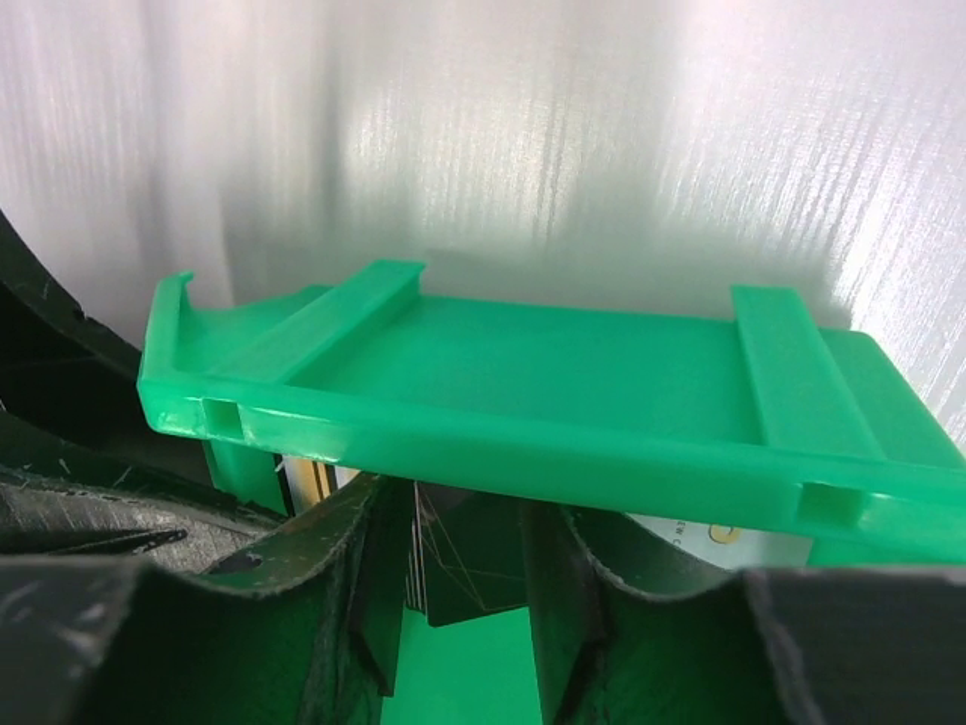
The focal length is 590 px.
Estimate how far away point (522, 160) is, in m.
0.15
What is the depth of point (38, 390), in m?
0.16
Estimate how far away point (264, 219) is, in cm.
17.7
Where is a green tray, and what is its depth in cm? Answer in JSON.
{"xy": [770, 422], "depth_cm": 9.2}
